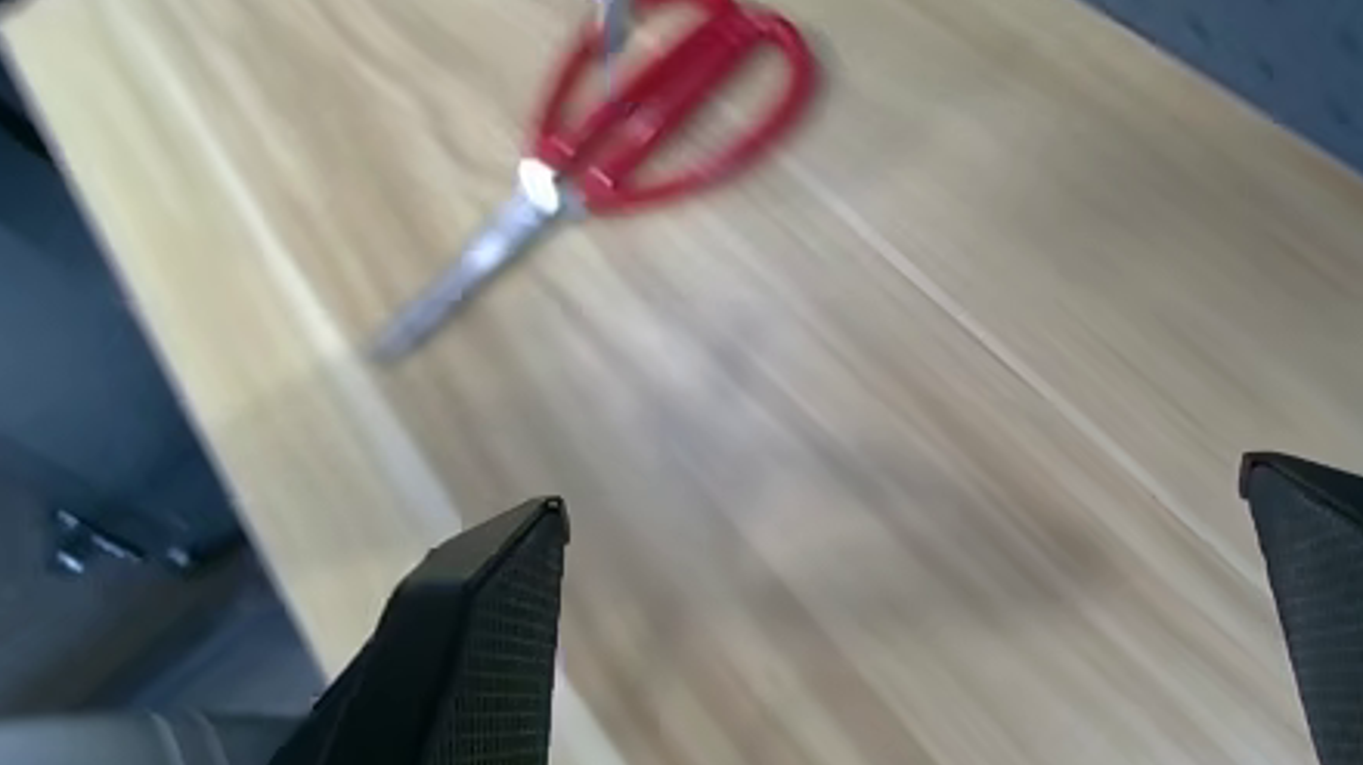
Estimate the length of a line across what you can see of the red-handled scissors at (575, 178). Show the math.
Physical span ≈ 16.1 cm
Edge pixels: (375, 354), (767, 11)
Apparent span = sqrt((767 - 375)^2 + (354 - 11)^2) = 521 px
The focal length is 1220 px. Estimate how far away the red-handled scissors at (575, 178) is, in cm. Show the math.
Distance = focal length * physical span / apparent span = 1220 * 16.1 / 521 = 37.7 cm
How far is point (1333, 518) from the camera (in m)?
0.107
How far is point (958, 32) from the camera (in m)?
0.374
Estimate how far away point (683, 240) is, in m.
0.361
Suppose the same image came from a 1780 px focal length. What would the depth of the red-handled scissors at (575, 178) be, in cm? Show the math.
Distance = focal length * physical span / apparent span = 1780 * 16.1 / 521 = 55.0 cm
